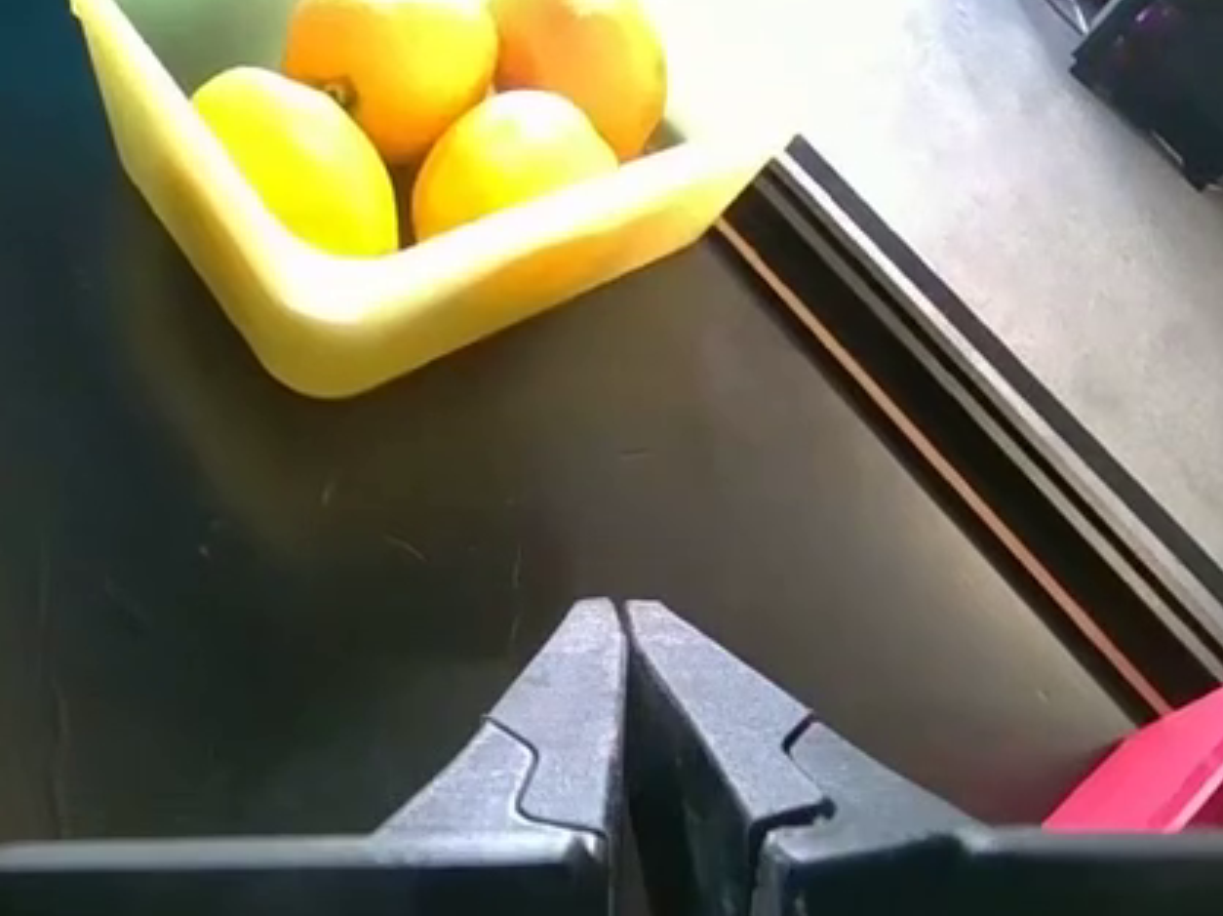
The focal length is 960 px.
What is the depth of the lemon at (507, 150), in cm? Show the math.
Actual size ≈ 5.0 cm
Opposite edges: (417, 183), (585, 122)
Size in the image = √((585 - 417)² + (183 - 122)²) = 179 px
Depth = focal length · actual size / size in the image = 960 · 5.0 / 179 = 26.8 cm
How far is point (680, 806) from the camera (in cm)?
7.8
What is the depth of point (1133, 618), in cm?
30.1
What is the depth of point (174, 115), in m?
0.216
